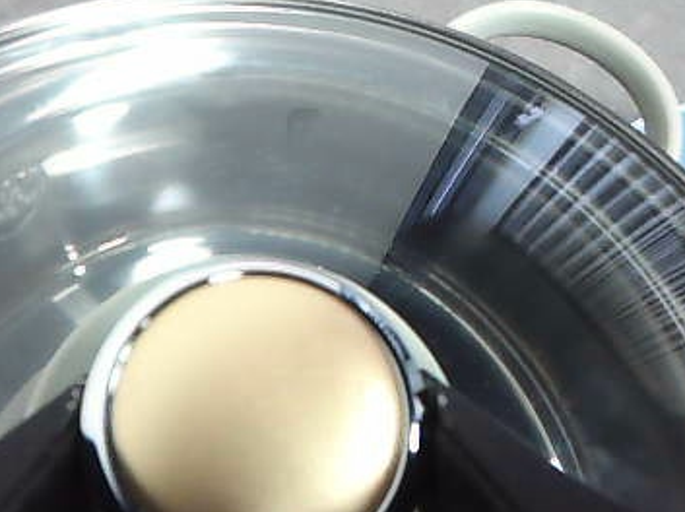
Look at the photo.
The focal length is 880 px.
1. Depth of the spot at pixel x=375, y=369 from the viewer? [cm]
10.7 cm
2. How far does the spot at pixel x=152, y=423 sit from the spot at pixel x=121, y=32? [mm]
127 mm
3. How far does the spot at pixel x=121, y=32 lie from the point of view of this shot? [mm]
201 mm
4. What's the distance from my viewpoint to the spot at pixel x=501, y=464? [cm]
10.2 cm
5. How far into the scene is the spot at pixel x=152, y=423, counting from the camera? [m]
0.101 m
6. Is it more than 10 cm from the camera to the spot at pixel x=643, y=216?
Yes
